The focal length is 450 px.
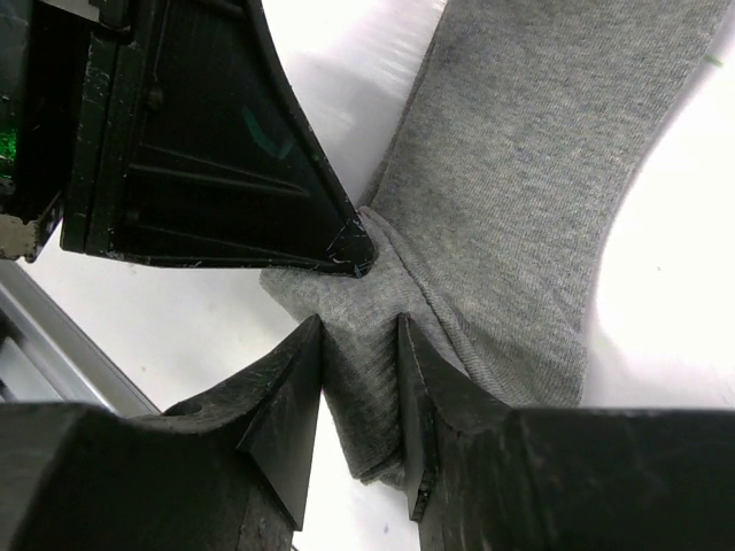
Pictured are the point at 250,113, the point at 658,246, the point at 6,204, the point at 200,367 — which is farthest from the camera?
the point at 200,367

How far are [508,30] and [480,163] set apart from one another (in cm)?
4.8

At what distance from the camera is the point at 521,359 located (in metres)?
0.136

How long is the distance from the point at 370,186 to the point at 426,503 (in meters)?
0.123

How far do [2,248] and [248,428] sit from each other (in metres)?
0.056

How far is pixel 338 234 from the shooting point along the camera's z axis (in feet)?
0.460

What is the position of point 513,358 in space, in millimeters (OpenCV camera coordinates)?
(42, 26, 137)

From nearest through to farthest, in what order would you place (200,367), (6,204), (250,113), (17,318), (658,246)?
(6,204) → (250,113) → (658,246) → (200,367) → (17,318)

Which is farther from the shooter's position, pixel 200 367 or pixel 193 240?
pixel 200 367

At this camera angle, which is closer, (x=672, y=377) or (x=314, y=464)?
(x=672, y=377)

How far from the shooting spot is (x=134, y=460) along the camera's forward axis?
0.042 meters

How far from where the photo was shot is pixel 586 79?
0.143 m

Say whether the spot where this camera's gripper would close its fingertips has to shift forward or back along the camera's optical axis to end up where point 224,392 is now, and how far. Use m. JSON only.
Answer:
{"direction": "back", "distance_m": 0.064}

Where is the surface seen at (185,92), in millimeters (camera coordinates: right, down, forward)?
(-43, -41, 101)

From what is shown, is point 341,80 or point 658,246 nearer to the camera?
point 658,246

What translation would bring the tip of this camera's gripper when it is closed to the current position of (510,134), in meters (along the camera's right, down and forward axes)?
(0.050, -0.064, 0.000)

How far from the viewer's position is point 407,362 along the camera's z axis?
11.1 centimetres

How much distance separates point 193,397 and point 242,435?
2.6cm

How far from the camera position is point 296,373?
102 mm

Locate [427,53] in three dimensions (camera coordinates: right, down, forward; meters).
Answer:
(0.019, -0.081, 0.166)

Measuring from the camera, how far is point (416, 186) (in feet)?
0.519

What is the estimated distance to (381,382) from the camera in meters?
0.133

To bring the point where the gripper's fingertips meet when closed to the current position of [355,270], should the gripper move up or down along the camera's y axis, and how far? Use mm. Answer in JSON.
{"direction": "up", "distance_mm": 19}

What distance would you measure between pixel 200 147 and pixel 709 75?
0.146 meters

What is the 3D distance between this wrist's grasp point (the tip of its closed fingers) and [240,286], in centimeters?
6.8

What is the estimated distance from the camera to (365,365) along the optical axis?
0.133 m
